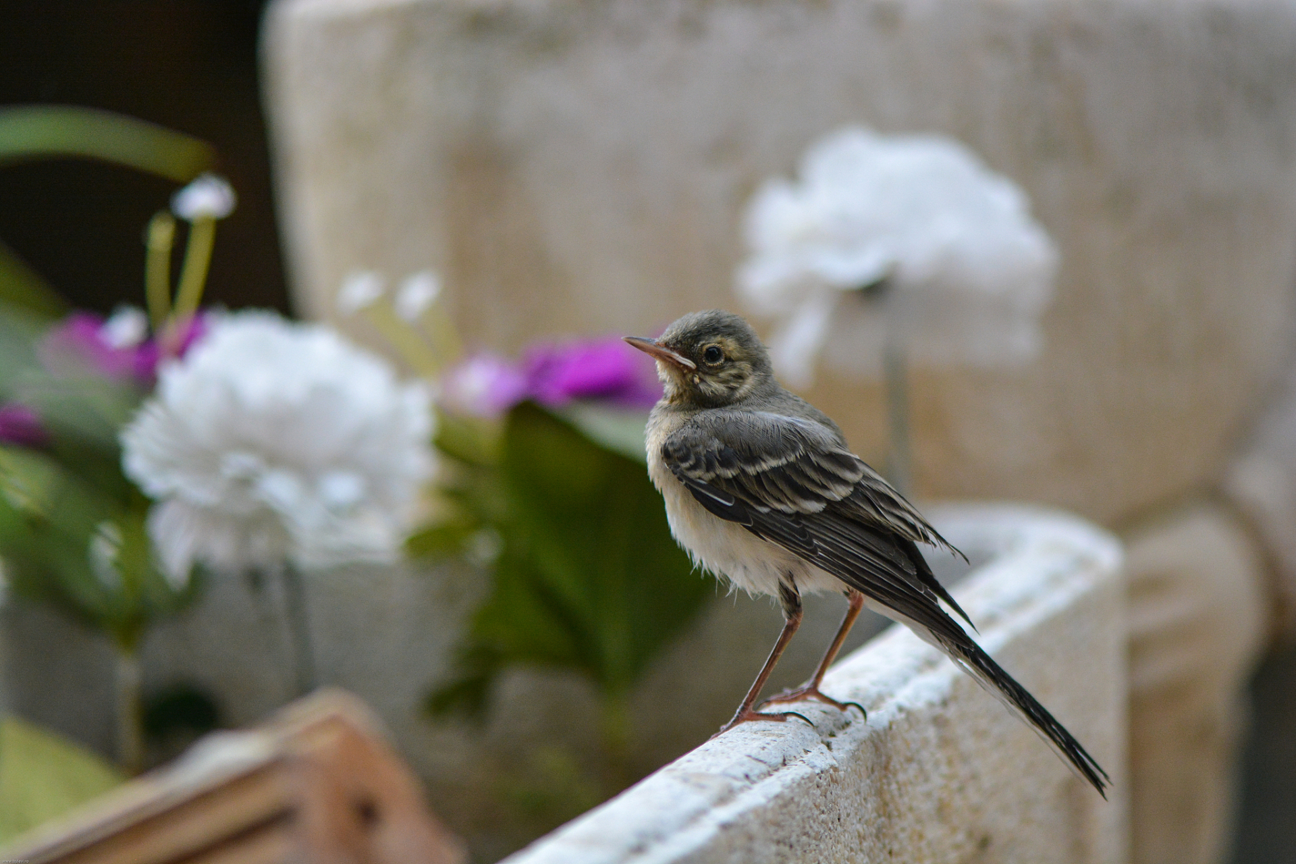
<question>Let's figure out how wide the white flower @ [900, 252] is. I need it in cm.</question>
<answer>9.5 cm</answer>
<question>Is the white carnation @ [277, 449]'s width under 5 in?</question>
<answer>yep</answer>
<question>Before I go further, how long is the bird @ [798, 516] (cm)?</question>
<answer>14.4 cm</answer>
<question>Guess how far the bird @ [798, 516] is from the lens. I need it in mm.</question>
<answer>377 mm</answer>
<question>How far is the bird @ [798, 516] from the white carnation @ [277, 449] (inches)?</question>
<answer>7.3 in</answer>
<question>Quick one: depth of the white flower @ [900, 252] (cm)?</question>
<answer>52.0 cm</answer>
